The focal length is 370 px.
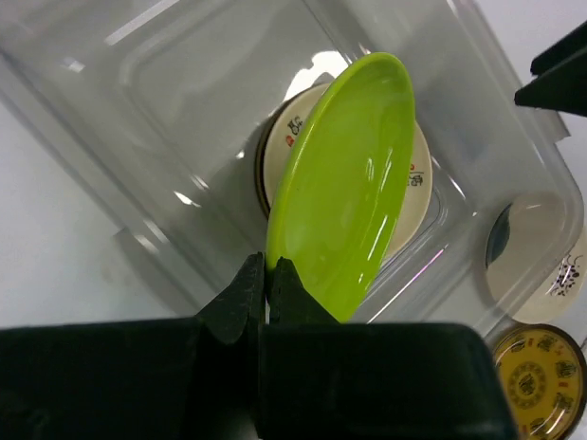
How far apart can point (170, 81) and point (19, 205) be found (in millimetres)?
159

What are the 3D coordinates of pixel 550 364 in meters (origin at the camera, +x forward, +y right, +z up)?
(0.438, 0.307, -0.173)

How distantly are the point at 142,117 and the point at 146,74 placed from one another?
0.121 ft

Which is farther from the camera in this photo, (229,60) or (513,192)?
(513,192)

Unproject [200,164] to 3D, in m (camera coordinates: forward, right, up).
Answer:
(0.331, -0.083, 0.049)

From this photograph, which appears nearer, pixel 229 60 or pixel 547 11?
pixel 229 60

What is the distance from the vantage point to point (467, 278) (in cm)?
41.2

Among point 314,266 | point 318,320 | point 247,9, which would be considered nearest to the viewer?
point 318,320

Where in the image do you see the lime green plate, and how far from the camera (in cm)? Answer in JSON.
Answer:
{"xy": [343, 182], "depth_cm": 19.4}

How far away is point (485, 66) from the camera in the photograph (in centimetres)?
40.9

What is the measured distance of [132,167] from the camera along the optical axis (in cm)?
31.6

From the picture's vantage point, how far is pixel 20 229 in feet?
0.968

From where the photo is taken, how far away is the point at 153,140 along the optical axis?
1.050 ft

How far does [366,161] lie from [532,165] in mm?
332

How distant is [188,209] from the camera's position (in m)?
0.329

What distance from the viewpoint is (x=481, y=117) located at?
41.0 centimetres

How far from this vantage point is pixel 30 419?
2.9 centimetres

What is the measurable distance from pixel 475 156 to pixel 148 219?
0.346m
